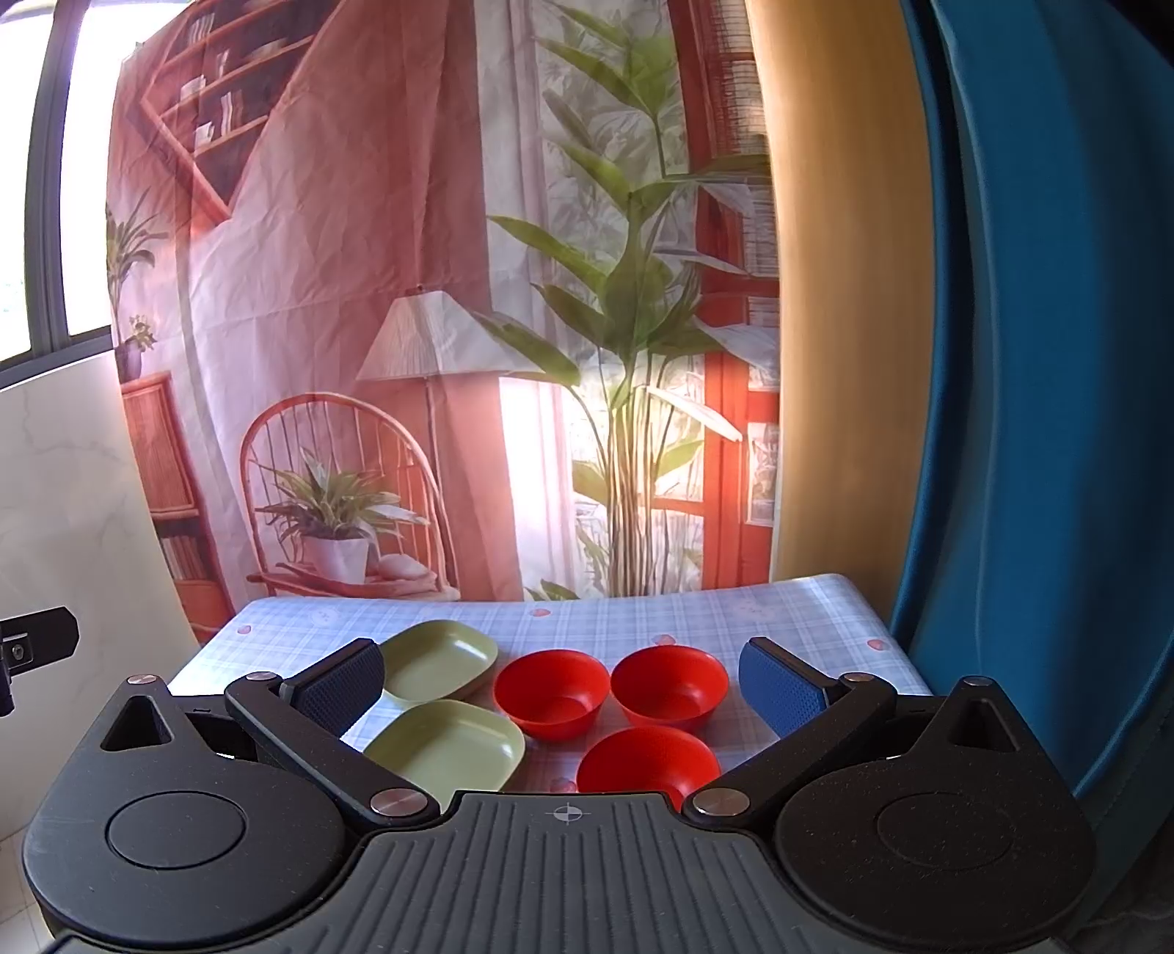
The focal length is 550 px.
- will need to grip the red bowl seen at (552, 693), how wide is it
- ~11.7 cm
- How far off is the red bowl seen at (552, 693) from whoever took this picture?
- ~58.0 cm
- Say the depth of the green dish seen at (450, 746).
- ~51.7 cm
